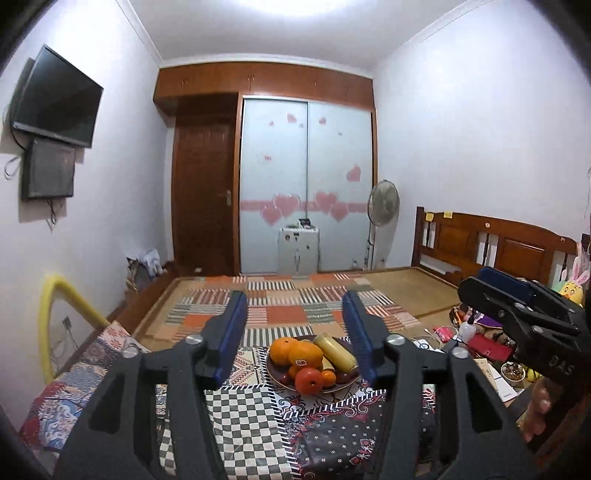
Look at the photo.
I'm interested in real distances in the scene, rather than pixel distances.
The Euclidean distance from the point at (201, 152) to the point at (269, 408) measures 115.1 inches.
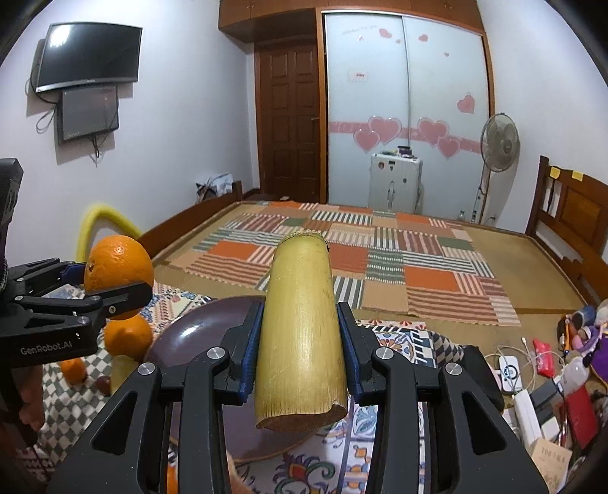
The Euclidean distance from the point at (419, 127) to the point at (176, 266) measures 76.7 inches.
